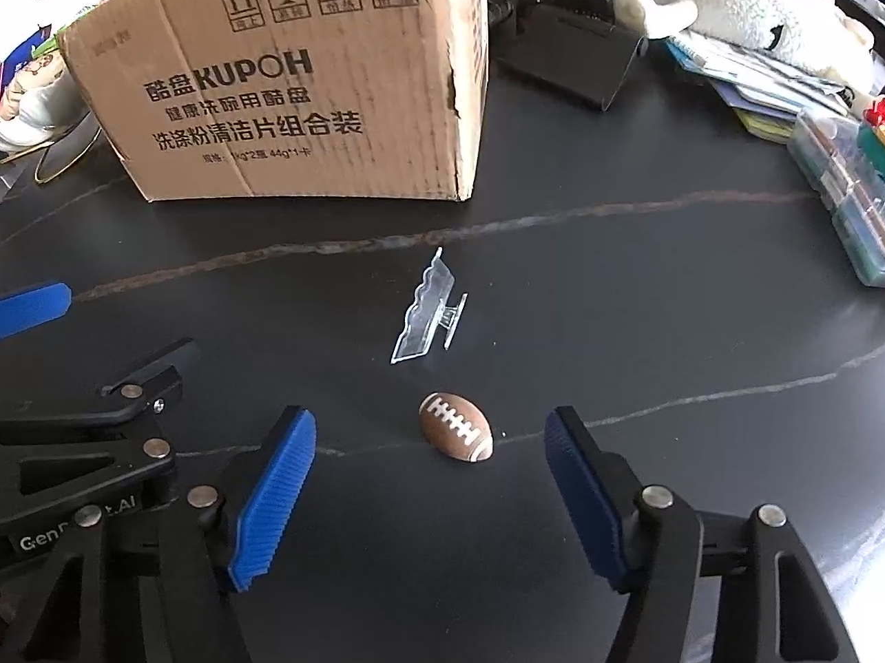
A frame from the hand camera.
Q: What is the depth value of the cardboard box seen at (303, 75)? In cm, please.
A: approx. 16.2 centimetres
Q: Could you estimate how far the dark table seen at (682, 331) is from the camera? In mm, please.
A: approx. 168 millimetres
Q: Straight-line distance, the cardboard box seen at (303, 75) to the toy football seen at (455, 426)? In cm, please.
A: approx. 15.7 centimetres
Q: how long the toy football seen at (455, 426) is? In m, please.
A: approx. 0.030 metres
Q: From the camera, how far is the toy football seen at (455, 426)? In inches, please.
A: approx. 5.5 inches
